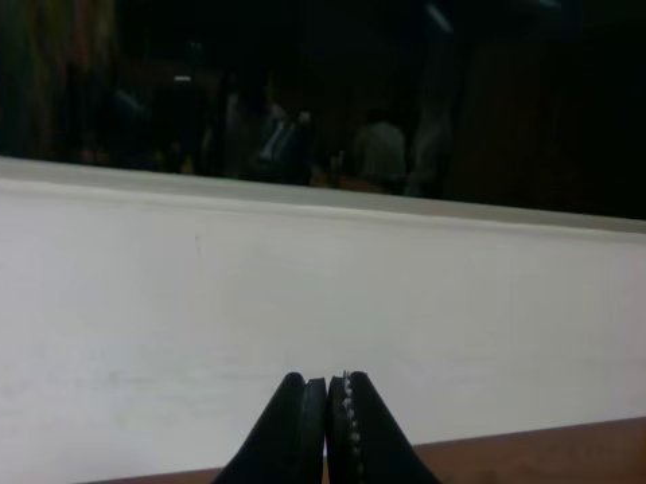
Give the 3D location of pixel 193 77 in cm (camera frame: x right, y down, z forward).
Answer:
(-16.1, -20.5, 54.2)

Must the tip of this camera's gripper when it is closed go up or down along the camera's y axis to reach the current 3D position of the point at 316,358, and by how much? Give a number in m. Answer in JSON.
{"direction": "down", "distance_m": 0.119}

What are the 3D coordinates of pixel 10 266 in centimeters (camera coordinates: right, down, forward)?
(-31.0, 2.5, 43.2)

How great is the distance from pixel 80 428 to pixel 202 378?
0.148m

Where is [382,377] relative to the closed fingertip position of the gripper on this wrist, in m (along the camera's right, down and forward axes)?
(0.085, 0.158, 0.524)

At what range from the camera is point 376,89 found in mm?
611

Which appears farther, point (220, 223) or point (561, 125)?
point (561, 125)

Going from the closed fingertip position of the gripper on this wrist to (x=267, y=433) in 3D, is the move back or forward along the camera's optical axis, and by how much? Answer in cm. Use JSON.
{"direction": "back", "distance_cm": 2.9}

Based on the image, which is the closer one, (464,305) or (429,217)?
(429,217)

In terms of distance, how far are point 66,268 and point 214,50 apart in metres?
0.308

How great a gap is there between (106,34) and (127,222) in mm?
233

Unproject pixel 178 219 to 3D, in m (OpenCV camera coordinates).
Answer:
(-0.154, -0.024, 0.467)

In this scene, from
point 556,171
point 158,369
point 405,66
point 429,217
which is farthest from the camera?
point 556,171

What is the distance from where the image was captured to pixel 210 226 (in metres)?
0.479

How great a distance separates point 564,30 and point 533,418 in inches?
25.31

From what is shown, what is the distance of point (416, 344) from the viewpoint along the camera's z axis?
61.8 cm

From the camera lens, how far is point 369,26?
58.4 centimetres

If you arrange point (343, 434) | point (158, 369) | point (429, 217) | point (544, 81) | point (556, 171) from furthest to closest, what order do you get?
point (556, 171), point (544, 81), point (429, 217), point (158, 369), point (343, 434)

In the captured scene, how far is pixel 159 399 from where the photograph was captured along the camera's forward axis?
527 millimetres

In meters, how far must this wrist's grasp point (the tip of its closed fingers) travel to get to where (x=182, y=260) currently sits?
0.415

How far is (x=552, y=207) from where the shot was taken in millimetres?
755

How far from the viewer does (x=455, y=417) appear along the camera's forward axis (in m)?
0.691

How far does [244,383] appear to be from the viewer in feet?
1.818

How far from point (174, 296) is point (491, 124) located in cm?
52.8

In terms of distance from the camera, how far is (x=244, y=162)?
0.587 m

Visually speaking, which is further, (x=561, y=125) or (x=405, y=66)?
(x=561, y=125)

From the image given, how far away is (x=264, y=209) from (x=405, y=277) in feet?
0.691
